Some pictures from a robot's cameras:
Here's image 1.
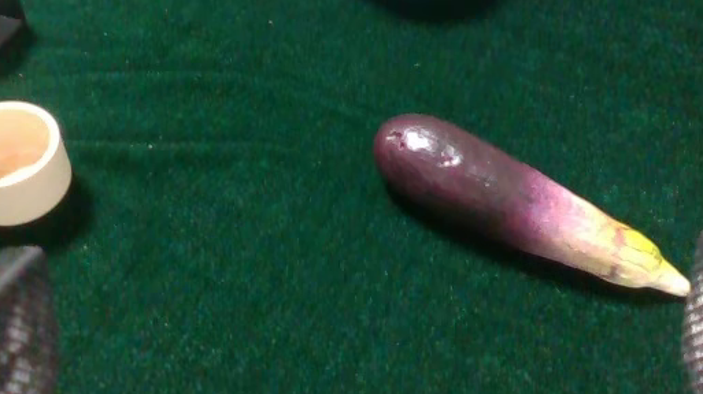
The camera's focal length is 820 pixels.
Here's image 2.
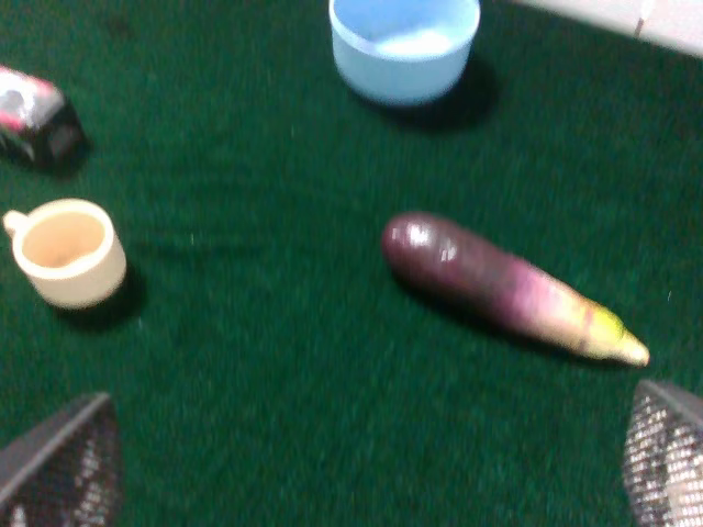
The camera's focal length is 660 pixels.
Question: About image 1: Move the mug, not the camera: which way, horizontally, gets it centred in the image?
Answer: right

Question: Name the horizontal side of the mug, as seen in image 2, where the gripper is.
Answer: right

